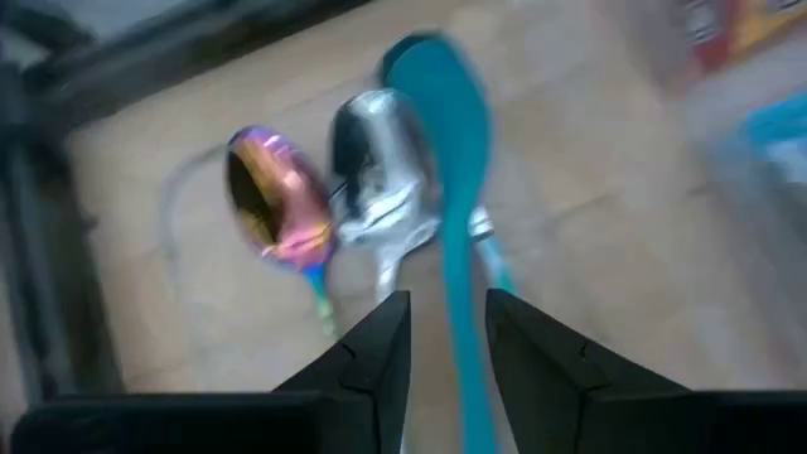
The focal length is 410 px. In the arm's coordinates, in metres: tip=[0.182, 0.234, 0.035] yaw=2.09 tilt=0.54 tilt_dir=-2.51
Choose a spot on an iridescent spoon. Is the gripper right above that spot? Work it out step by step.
Iridescent spoon: pixel (279, 194)
Spot straight below the gripper: (443, 303)
Offset right in the image ≈ -0.056 m
Offset up in the image ≈ 0.038 m
Image right, in the arm's axes = (cos(yaw), sin(yaw)) = (cos(2.09), sin(2.09)) = (-0.496, 0.868)
Image up, in the arm's axes = (-sin(yaw), cos(yaw)) = (-0.868, -0.496)
Move = offset right · image right + offset up · image up = -0.056 · (-0.496, 0.868) + 0.038 · (-0.868, -0.496) = (-0.005, -0.067) m
Target = tip + move = (0.182, 0.234) + (-0.005, -0.067) = (0.177, 0.167) m
Distance to move = √((-0.005)² + (-0.067)²) = 0.067 m
Lined up (within 0.02 m)? 0.067 ≥ 0.02, so no
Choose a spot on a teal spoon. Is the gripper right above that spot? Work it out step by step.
Teal spoon: pixel (424, 69)
Spot straight below the gripper: (443, 303)
Offset right in the image ≈ -0.004 m
Offset up in the image ≈ 0.077 m
Image right, in the arm's axes = (cos(yaw), sin(yaw)) = (cos(2.09), sin(2.09)) = (-0.496, 0.868)
Image up, in the arm's axes = (-sin(yaw), cos(yaw)) = (-0.868, -0.496)
Move = offset right · image right + offset up · image up = -0.004 · (-0.496, 0.868) + 0.077 · (-0.868, -0.496) = (-0.065, -0.042) m
Target = tip + move = (0.182, 0.234) + (-0.065, -0.042) = (0.117, 0.192) m
Distance to move = √((-0.065)² + (-0.042)²) = 0.077 m
Lined up (within 0.02 m)? 0.077 ≥ 0.02, so no
